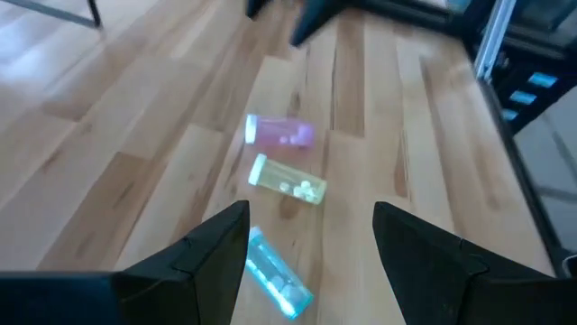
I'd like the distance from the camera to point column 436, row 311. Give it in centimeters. ~7.0 cm
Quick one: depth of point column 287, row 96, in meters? ~0.328 m
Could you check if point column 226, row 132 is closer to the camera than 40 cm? yes
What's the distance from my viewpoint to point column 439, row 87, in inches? ~16.0 in
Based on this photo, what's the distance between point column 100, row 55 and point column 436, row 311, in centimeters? ~36.7 cm
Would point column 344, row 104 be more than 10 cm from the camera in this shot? yes
